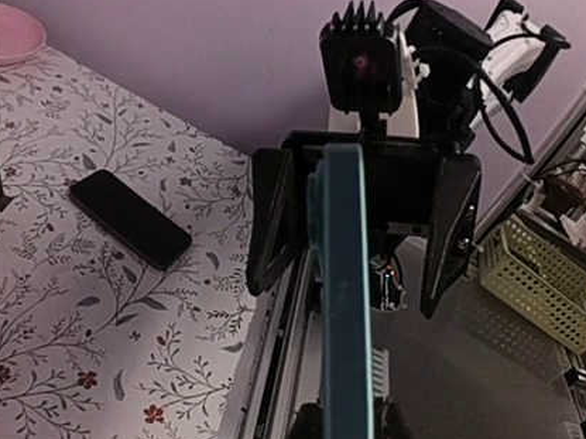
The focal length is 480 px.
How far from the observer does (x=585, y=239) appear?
1.200m

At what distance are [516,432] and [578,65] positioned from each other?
0.561 meters

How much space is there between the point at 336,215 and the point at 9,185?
1.671ft

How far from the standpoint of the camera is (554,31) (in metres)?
0.464

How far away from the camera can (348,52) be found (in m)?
0.212

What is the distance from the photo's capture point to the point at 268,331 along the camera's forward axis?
517mm

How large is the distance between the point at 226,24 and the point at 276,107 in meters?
0.156

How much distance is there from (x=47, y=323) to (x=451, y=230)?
1.160 ft

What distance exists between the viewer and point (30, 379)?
0.344 metres

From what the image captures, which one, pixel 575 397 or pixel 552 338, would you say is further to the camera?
pixel 552 338

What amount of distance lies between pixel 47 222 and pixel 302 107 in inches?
17.23

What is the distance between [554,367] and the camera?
71.7 cm

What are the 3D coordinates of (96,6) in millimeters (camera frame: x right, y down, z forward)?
(-341, -349, 715)

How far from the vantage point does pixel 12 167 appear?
1.623ft

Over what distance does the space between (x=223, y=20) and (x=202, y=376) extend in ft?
1.720

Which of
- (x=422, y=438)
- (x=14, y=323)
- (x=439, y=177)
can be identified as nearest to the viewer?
(x=439, y=177)

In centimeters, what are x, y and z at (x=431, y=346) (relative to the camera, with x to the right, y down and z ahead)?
(18.4, 17.5, 62.0)

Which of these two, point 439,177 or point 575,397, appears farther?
point 575,397

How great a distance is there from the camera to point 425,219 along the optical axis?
0.265 metres

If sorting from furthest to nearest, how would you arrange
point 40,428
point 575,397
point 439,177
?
point 575,397 > point 40,428 > point 439,177

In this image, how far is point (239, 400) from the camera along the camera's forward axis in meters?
0.431

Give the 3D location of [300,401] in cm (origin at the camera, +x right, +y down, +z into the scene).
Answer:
(0.4, 18.3, 46.1)

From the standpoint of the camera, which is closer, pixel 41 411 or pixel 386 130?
pixel 386 130
